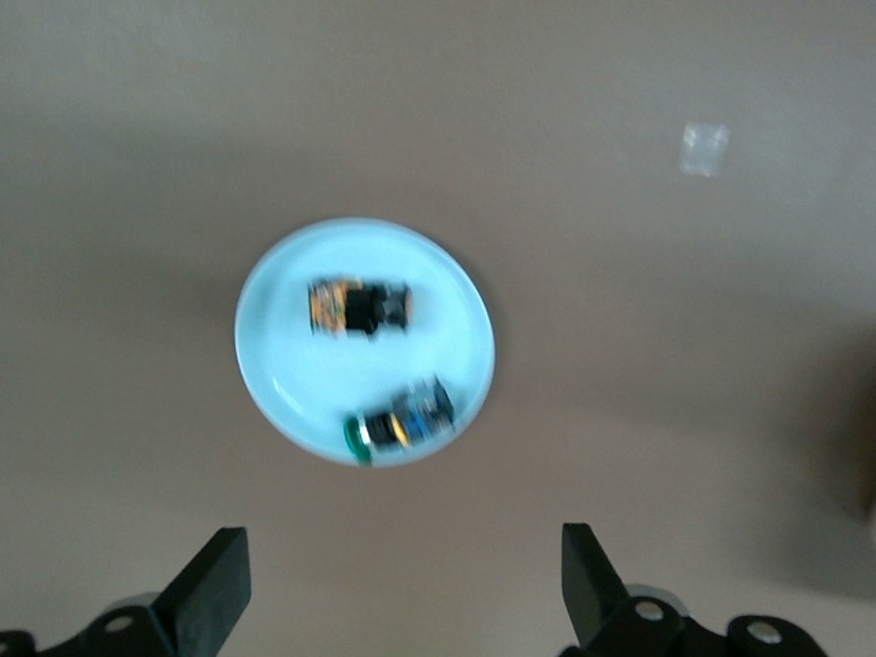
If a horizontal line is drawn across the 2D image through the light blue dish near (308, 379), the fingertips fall below it.
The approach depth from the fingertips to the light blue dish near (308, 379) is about 24.1 centimeters.
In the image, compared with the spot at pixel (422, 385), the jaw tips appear lower.
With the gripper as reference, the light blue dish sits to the left.
